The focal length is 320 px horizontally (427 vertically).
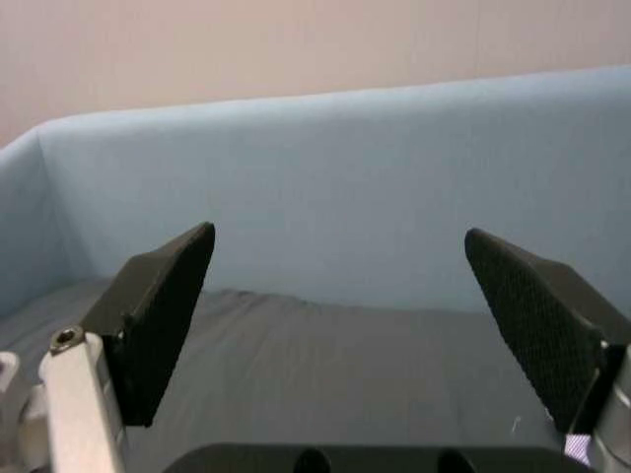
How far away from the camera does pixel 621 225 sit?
0.616 meters

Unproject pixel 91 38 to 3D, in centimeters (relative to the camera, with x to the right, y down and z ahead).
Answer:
(-63.3, -42.7, 89.7)

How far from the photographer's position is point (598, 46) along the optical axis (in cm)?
64.5

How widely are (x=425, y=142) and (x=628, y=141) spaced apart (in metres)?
0.355

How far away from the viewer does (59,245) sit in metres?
0.958

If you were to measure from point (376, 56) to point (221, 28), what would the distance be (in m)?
0.396

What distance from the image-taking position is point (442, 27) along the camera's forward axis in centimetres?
70.5

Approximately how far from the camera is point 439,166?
2.189 feet

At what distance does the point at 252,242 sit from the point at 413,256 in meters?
0.394

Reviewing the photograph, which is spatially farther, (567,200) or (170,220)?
(170,220)

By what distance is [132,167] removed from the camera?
2.834 ft

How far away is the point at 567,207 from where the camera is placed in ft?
2.059

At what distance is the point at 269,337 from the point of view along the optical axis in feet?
2.007

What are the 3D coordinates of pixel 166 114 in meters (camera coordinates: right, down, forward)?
(-0.379, -0.240, 0.816)

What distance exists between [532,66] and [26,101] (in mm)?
1445

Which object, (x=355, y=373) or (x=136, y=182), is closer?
(x=355, y=373)

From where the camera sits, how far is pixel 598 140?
589 mm

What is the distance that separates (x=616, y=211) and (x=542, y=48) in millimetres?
289

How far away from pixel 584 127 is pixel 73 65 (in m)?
1.290

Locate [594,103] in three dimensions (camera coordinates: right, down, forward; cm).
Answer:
(51.6, -18.6, 57.8)
